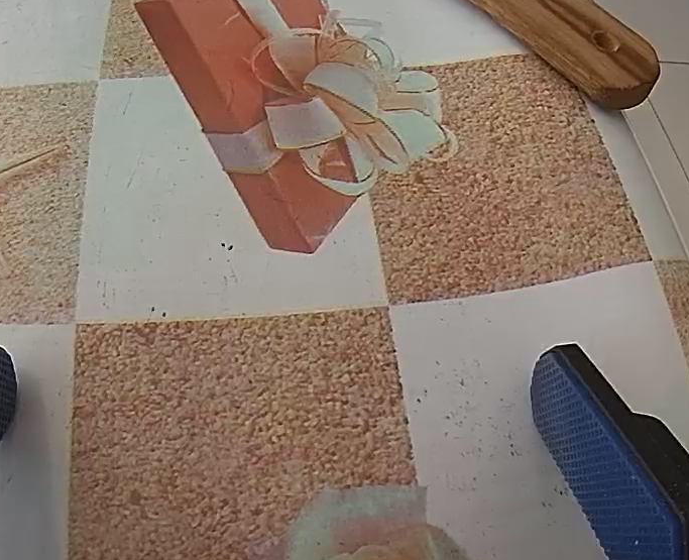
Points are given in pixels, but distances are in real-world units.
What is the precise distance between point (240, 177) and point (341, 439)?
0.201ft

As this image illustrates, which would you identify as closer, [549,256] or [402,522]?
[402,522]

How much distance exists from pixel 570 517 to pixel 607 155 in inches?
3.40

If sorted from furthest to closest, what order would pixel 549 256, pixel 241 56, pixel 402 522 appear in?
pixel 241 56, pixel 549 256, pixel 402 522

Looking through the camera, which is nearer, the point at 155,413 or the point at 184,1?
the point at 155,413

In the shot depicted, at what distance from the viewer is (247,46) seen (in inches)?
6.03

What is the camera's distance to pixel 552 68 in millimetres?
155

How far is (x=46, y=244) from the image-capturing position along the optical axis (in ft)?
0.400

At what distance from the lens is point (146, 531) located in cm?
10.0

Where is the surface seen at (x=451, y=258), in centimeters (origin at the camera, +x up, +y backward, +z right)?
(0.4, -13.0, 2.2)

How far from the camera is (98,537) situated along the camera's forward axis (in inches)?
3.86

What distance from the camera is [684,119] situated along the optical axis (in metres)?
0.920

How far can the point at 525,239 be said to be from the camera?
0.133m

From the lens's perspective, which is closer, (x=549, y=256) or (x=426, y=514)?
(x=426, y=514)

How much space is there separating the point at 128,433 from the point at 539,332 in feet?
0.268

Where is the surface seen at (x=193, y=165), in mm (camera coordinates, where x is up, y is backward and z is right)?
(25, -135, -34)

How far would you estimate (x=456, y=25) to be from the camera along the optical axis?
0.531ft

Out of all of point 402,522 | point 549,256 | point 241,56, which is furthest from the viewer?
point 241,56

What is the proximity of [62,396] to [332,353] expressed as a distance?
0.172ft

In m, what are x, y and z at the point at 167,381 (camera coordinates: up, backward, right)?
(-0.020, -0.113, -0.033)

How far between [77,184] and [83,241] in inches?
0.60

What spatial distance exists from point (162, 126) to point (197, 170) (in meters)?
0.015

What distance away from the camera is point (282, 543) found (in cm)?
10.2
